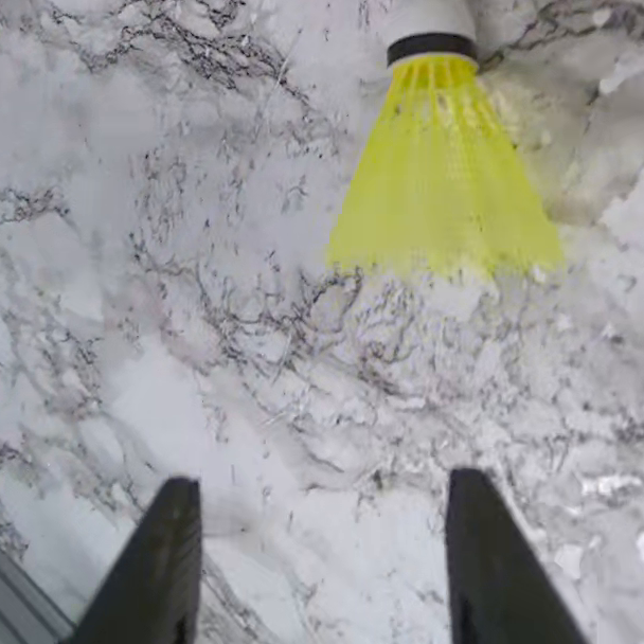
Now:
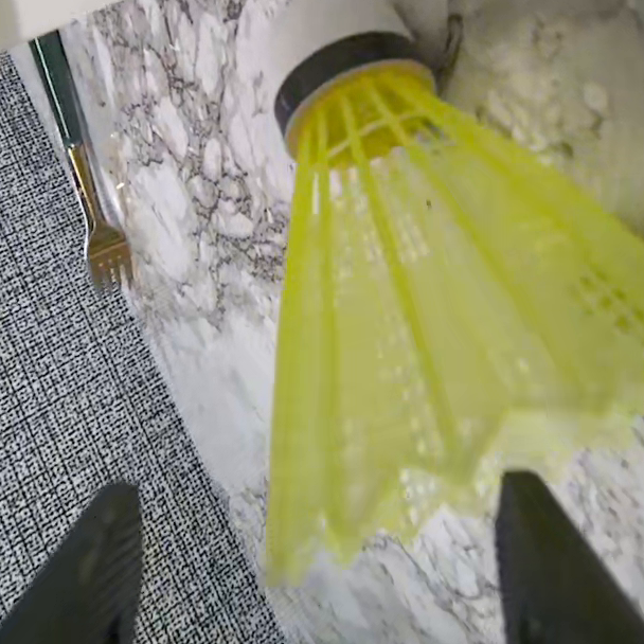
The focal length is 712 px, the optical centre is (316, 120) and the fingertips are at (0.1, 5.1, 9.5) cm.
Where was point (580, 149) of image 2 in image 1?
[521, 151]
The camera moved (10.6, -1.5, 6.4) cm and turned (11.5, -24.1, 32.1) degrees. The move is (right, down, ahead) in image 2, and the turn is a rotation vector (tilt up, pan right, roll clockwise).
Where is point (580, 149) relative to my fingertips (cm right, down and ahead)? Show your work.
In image 1: (521, 151)
Lens distortion: small
With the camera's turn undone = (521, 151) rotated by (-11.5, 24.1, -32.1) degrees = (929, 73)
Parallax in x = 929 - 580 = 349 px
Pixels from centre = 929 - 316 = 613 px
Depth = (focal length × move right - pixels from centre × move ahead) / parallax = (712 × 10.6 - 613 × 6.4) / 349 = (7547.2 - 3923.2) / 349 = 3624 / 349 = 10.4 cm
Right of the camera = (x - centre x) × depth / focal length = (580 - 316) × 10.4 / 712 = 3.9 cm
Down from the camera = (y - centre y) × depth / focal length = (149 - 120) × 10.4 / 712 = 0.4 cm
Offset = (right, down, depth) - fingertips = (3.9, 0.4, 10.4) - (0.1, 5.1, 9.5) = (3.8, -4.7, 0.9) cm
Is that point where the fingertips would close? no
